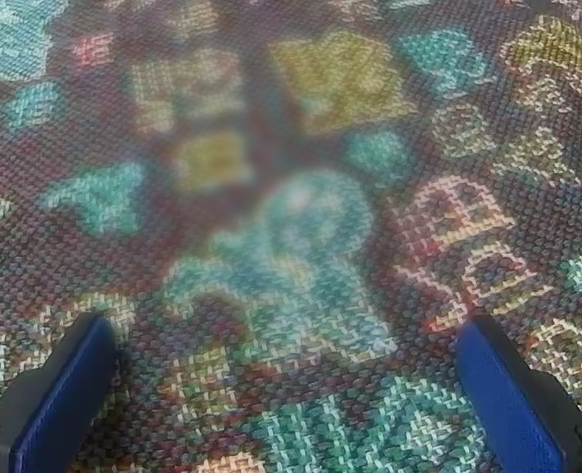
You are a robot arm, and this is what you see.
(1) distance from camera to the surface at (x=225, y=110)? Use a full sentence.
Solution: The distance from the camera to the surface at (x=225, y=110) comes out to 15.6 cm.
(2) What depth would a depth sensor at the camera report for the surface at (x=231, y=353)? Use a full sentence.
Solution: In this image, the depth of the surface at (x=231, y=353) is roughly 11.4 cm.
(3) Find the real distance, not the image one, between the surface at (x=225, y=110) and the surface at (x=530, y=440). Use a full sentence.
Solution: Taking depth into account, the surface at (x=225, y=110) and the surface at (x=530, y=440) are 12.8 cm apart.
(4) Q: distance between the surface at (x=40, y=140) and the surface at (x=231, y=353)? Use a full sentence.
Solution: The vector from the surface at (x=40, y=140) to the surface at (x=231, y=353) has a length of 9.8 cm.
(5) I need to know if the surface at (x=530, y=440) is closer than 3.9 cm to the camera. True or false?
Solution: false
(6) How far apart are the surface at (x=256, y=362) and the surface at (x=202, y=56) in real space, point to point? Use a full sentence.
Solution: The surface at (x=202, y=56) lies at a distance from the surface at (x=256, y=362) of about 11.4 cm.
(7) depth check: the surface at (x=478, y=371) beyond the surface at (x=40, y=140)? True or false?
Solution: false
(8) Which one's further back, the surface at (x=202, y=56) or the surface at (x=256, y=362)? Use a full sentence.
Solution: Of the surface at (x=202, y=56) and the surface at (x=256, y=362), the camera is farther from the surface at (x=202, y=56).
